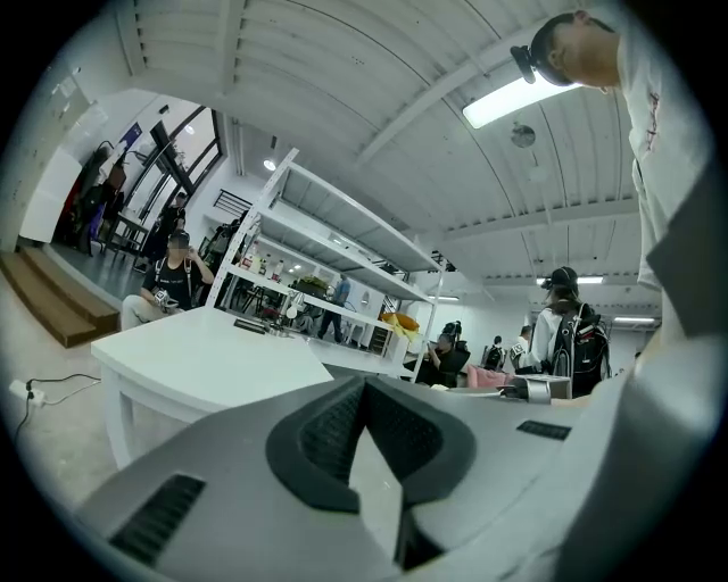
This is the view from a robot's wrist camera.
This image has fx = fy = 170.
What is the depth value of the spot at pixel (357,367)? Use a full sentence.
The camera is separated from the spot at pixel (357,367) by 1.23 meters.

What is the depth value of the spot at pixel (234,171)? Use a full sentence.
The camera is separated from the spot at pixel (234,171) by 4.86 meters.

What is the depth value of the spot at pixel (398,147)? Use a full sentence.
The camera is separated from the spot at pixel (398,147) by 1.52 meters.

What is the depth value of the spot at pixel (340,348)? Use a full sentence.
The camera is separated from the spot at pixel (340,348) by 1.66 meters.

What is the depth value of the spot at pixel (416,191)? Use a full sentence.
The camera is separated from the spot at pixel (416,191) by 2.06 meters.

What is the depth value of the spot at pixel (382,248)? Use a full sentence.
The camera is separated from the spot at pixel (382,248) by 1.91 meters.

